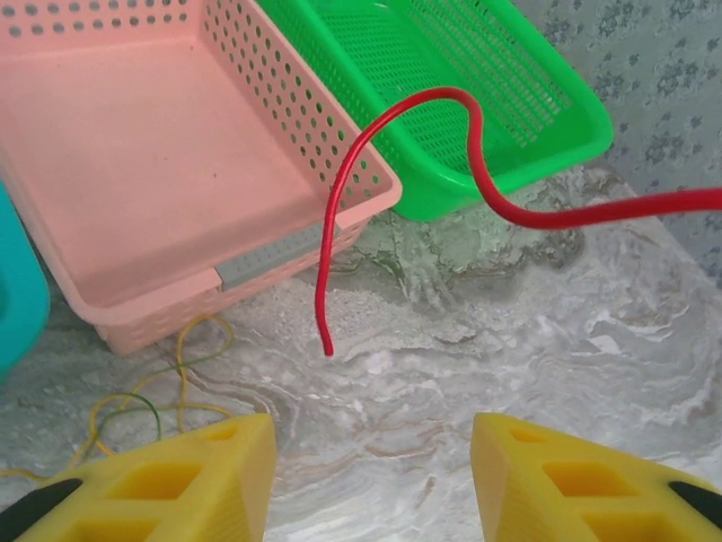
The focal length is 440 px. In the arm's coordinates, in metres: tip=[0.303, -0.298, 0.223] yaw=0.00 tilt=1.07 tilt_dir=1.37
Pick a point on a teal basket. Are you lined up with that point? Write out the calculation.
Teal basket: pixel (24, 287)
Spot straight below the gripper: (251, 517)
Gap right in the image ~ -0.113 m
Gap up in the image ~ 0.068 m
Image right, in the arm's axes = (cos(yaw), sin(yaw)) = (cos(0.00), sin(0.00)) = (1.000, 0.000)
Image up, in the arm's axes = (-sin(yaw), cos(yaw)) = (0.000, 1.000)
Move = gap right * image right + gap up * image up = -0.113 * (1.000, 0.000) + 0.068 * (0.000, 1.000) = (-0.113, 0.068) m
New position = tip + move = (0.303, -0.298) + (-0.113, 0.068) = (0.190, -0.230) m
Length of the move = sqrt((-0.113)**2 + 0.068**2) = 0.132 m
Lined up (within 0.02 m)? 0.132 >= 0.02, so no
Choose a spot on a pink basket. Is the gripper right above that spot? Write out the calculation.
Pink basket: pixel (174, 146)
Spot straight below the gripper: (251, 517)
Gap right in the image ~ -0.102 m
Gap up in the image ~ 0.258 m
Image right, in the arm's axes = (cos(yaw), sin(yaw)) = (cos(0.00), sin(0.00)) = (1.000, 0.000)
Image up, in the arm's axes = (-sin(yaw), cos(yaw)) = (0.000, 1.000)
Move = gap right * image right + gap up * image up = -0.102 * (1.000, 0.000) + 0.258 * (0.000, 1.000) = (-0.102, 0.258) m
New position = tip + move = (0.303, -0.298) + (-0.102, 0.258) = (0.201, -0.040) m
Length of the move = sqrt((-0.102)**2 + 0.258**2) = 0.277 m
Lined up (within 0.02 m)? 0.277 >= 0.02, so no
